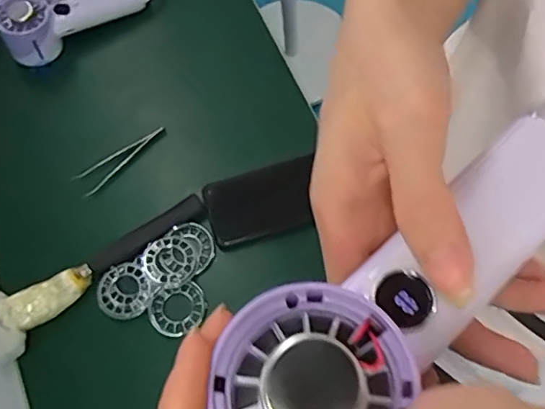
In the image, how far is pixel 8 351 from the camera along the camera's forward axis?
22.65 inches

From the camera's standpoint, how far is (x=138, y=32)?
29.54 inches

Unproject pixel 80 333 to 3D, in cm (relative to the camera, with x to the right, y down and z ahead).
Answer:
(-20.4, 13.7, 61.4)

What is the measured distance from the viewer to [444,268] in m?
0.184

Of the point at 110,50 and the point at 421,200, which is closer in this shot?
the point at 421,200

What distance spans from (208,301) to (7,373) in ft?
0.697

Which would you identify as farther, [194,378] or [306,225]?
[306,225]

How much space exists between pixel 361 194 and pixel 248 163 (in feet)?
1.456

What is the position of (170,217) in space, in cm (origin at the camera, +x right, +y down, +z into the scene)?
(-11.0, 1.4, 62.2)

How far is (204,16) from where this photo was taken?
0.755 m

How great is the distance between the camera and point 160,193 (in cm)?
64.1

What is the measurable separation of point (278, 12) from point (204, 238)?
117.0 centimetres

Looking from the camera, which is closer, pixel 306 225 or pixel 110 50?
pixel 306 225

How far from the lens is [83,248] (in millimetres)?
612

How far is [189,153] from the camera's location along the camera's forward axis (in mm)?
670

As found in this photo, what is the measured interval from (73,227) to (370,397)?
51.8cm

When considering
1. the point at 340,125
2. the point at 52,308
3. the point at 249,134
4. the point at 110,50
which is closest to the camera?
the point at 340,125

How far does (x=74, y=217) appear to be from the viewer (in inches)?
24.74

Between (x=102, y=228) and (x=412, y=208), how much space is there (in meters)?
0.494

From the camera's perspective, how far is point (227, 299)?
0.592 metres

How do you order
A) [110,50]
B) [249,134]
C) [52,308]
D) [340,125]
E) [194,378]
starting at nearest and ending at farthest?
[194,378] < [340,125] < [52,308] < [249,134] < [110,50]

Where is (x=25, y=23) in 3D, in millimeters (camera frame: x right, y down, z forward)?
(-292, -214, 683)

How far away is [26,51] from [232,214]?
1.091 ft
